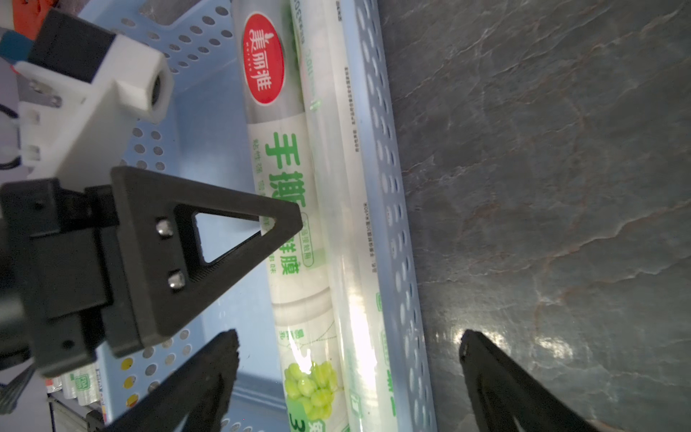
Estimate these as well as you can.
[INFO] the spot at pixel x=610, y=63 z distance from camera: 117 mm.
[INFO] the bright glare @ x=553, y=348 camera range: 134 mm.
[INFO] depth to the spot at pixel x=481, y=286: 147 mm.
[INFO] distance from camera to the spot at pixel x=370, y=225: 123 mm.
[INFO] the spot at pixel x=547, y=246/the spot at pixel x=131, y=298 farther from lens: The spot at pixel x=547, y=246.
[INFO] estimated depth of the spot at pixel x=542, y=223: 132 mm.
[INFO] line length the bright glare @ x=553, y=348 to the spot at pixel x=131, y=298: 199 mm.
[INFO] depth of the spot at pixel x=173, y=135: 257 mm.
